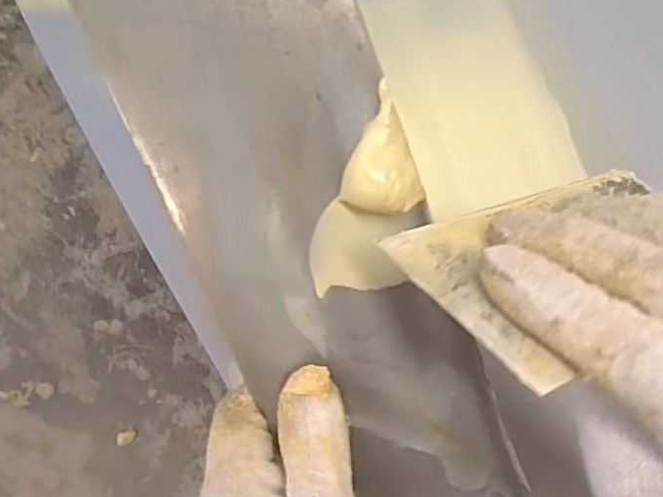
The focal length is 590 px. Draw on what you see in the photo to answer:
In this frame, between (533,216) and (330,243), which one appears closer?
(533,216)

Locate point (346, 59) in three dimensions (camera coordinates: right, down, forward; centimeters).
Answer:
(0.6, -7.3, 22.4)

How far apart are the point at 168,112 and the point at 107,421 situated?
1278 millimetres

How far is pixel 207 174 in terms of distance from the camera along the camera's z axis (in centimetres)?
23.0

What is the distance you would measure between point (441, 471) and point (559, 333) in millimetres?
120

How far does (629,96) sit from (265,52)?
45.6cm

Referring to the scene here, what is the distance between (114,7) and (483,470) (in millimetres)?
249

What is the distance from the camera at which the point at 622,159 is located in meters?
0.560

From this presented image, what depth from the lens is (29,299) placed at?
1.353m

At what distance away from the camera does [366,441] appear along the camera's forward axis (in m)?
0.267

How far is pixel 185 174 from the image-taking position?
0.228 meters

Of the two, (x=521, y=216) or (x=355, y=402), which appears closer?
(x=521, y=216)

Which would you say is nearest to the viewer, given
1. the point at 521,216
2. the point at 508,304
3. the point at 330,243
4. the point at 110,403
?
the point at 508,304

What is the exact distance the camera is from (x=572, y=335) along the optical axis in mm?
181

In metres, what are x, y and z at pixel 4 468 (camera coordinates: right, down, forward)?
(-0.715, 0.478, 1.307)

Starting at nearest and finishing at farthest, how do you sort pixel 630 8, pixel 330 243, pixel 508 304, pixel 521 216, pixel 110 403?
pixel 508 304, pixel 521 216, pixel 330 243, pixel 630 8, pixel 110 403

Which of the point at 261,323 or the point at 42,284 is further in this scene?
the point at 42,284

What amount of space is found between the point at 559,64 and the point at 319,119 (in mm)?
437

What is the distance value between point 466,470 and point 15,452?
132.7cm

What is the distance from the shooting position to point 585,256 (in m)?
0.195

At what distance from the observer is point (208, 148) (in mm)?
227

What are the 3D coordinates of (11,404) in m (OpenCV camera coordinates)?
(-0.706, 0.342, 1.314)

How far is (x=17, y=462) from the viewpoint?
4.297ft
